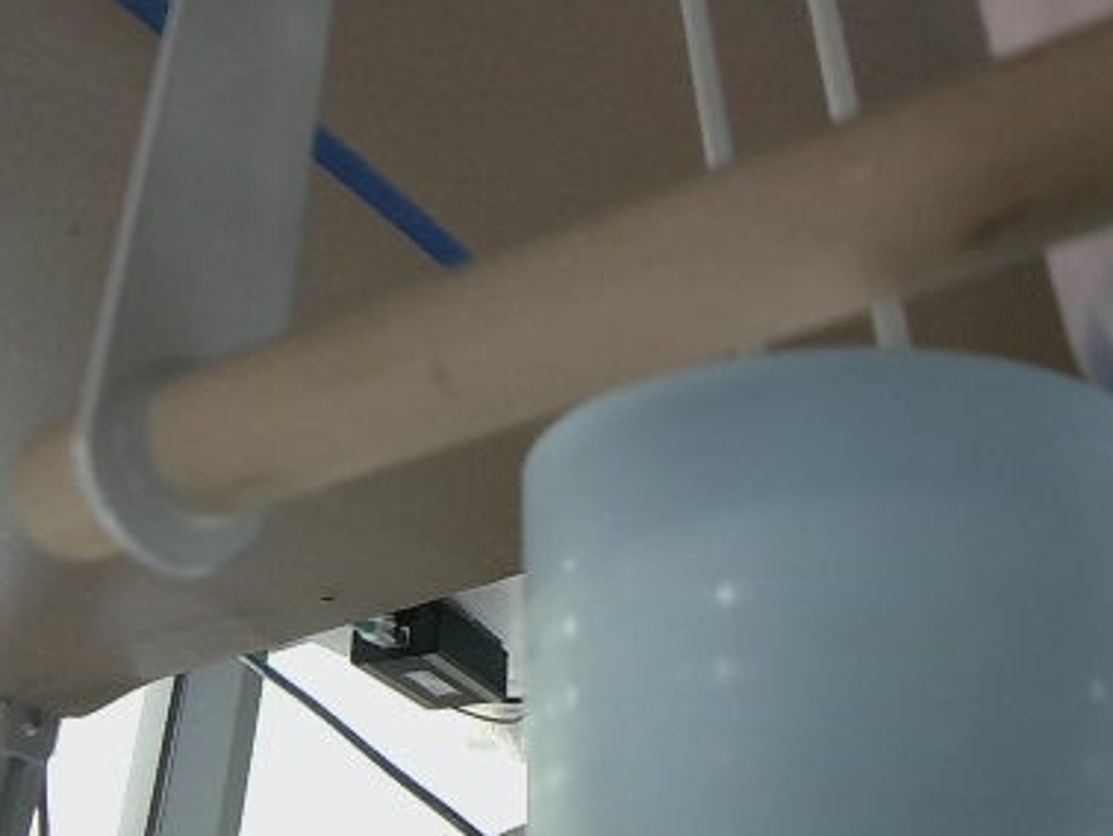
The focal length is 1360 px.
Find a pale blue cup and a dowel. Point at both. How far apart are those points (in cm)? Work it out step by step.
Pale blue cup: at (840, 716), depth ≈ 9.8 cm
Dowel: at (811, 248), depth ≈ 9.1 cm
Offset across the image ≈ 3.3 cm
Depth offset = 9.8 - 9.1 = 0.7 cm
Total distance = √(offset across the image² + depth offset²) = √(3.3² + 0.7²) = 3.4 cm
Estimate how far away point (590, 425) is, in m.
0.113
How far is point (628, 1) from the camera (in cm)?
29.5
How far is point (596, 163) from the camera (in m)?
0.337
